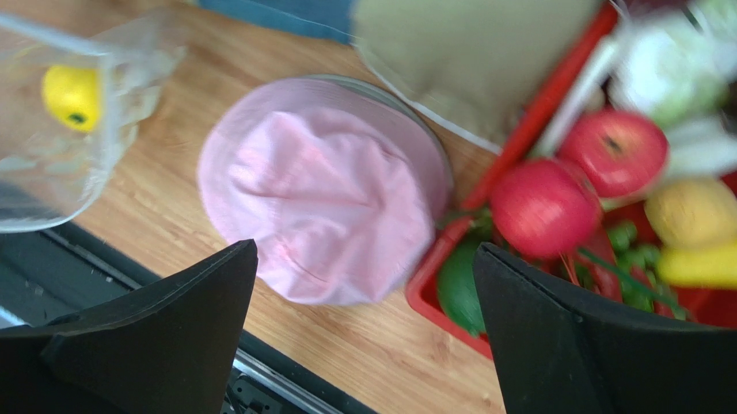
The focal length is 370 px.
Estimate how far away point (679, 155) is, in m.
0.333
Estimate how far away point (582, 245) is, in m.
0.326
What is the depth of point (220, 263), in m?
0.117
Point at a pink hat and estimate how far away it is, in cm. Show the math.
Pixel: (326, 183)
Endpoints: (219, 121), (421, 257)
Size in pixels = sqrt((421 - 219)**2 + (257 - 121)**2) = 244 px
True size ~ 22.4 cm
Distance = focal length * true size / size in pixels = 370 * 22.4 / 244 = 34.0 cm
